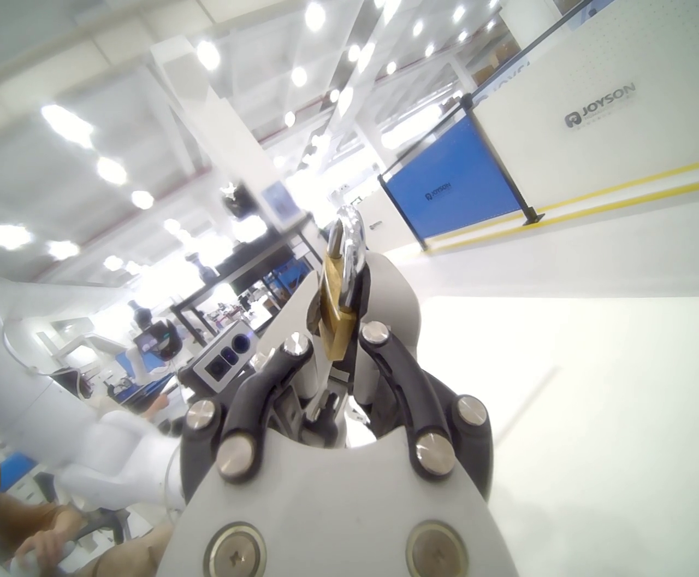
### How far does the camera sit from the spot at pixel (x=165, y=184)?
Approximately 4486 mm.

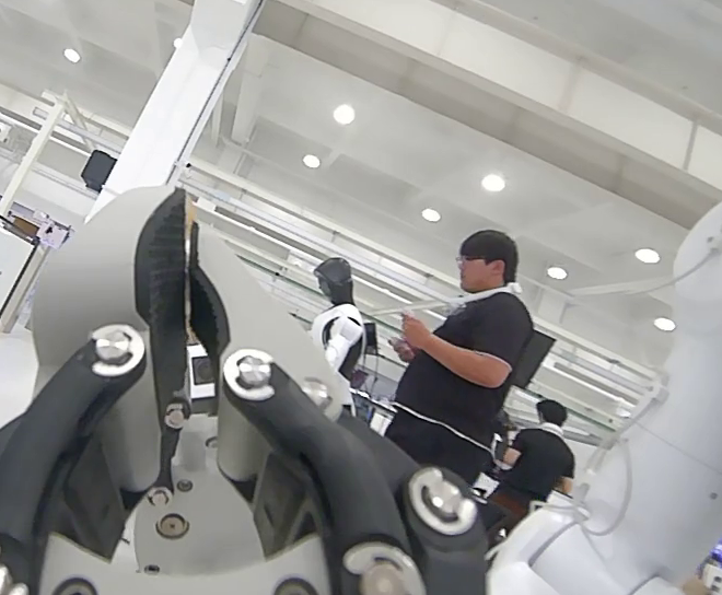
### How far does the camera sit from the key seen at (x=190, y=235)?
Approximately 145 mm.

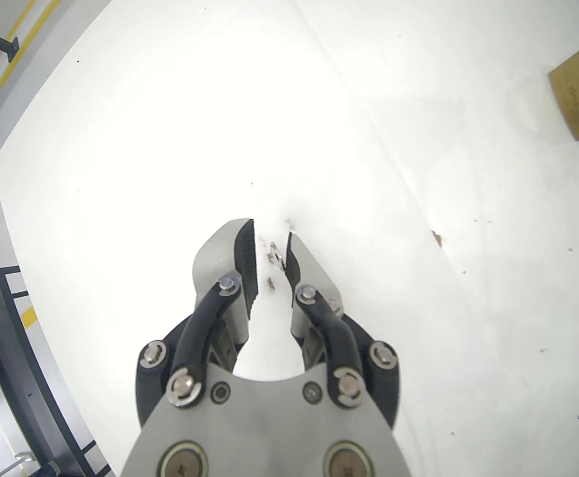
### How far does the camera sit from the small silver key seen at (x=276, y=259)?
Approximately 166 mm.

